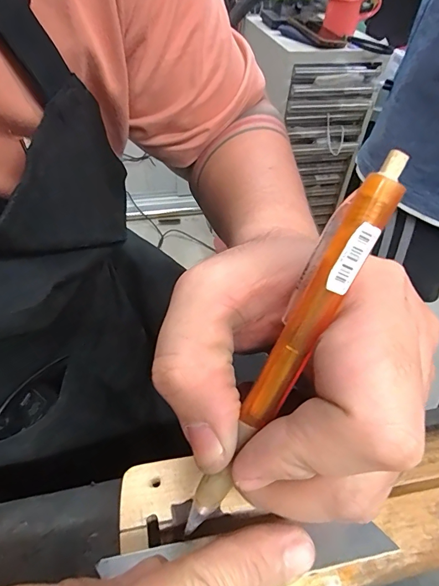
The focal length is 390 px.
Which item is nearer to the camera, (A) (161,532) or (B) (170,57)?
(A) (161,532)

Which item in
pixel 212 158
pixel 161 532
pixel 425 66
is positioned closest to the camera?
pixel 161 532

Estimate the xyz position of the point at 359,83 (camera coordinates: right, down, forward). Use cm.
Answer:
(36.5, -54.8, 101.7)

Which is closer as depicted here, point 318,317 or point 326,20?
point 318,317

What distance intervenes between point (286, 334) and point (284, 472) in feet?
0.127

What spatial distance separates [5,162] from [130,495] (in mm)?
193

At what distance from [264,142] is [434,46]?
7.98 inches

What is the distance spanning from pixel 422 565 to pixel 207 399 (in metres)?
0.112

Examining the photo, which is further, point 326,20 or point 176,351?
point 326,20

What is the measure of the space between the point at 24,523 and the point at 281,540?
11.1 centimetres

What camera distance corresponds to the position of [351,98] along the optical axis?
1.047 metres

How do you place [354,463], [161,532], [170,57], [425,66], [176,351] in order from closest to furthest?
1. [354,463]
2. [176,351]
3. [161,532]
4. [170,57]
5. [425,66]

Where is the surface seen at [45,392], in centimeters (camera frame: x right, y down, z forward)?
(-14.2, 8.1, 31.0)

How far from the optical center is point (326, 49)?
98.9cm

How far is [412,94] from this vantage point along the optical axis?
384 mm

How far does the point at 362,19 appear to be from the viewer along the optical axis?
102.7cm

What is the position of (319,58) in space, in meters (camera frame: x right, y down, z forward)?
(0.261, -0.613, 1.016)

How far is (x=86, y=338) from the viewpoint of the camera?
0.342 metres

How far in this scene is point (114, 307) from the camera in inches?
14.86

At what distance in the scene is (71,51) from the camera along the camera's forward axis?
21.0 centimetres

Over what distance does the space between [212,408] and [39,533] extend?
0.107 meters

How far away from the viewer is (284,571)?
127 mm

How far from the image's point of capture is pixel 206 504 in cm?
13.0
